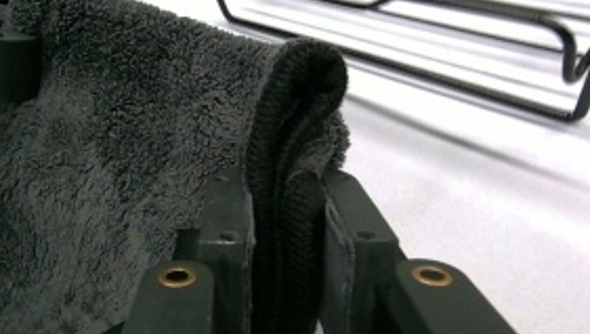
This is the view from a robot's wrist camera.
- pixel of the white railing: not visible
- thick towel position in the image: column 141, row 143
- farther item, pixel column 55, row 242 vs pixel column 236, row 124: pixel column 55, row 242
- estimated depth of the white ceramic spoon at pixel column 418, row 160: no white ceramic spoon in view
